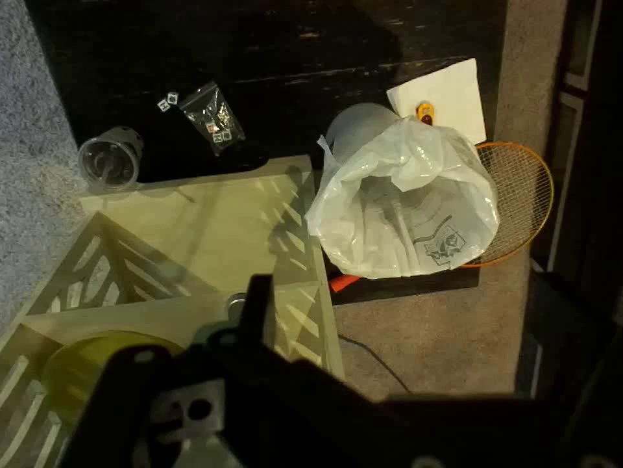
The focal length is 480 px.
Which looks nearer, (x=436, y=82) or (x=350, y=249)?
(x=350, y=249)

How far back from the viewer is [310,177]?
88.2 cm

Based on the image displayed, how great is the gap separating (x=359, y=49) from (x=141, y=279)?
2.015 feet

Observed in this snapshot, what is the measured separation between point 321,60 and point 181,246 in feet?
1.446

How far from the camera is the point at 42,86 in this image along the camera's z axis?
1.252 meters

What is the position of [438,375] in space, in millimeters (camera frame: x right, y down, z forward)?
(498, 555, 1860)

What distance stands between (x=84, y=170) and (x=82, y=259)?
0.168 m

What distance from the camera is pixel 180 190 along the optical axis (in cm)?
87.0

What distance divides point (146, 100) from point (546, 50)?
92.2 cm

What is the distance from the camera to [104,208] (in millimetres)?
884

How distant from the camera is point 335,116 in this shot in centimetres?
90.7

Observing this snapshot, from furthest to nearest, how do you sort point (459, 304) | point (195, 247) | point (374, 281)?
point (459, 304) > point (374, 281) > point (195, 247)

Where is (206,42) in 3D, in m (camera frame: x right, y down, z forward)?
(-0.182, -0.332, 0.830)

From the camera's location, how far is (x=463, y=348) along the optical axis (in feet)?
5.892

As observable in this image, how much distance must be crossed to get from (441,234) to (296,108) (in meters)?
0.367

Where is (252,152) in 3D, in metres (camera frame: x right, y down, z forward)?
(-0.115, -0.159, 0.932)

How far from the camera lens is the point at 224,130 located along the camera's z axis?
906mm

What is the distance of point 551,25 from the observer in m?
1.107

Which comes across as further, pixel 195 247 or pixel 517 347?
pixel 517 347

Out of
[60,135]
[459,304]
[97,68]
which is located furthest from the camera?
[459,304]

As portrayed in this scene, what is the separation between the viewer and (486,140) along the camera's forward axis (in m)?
0.952

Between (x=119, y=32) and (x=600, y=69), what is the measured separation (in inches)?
39.25
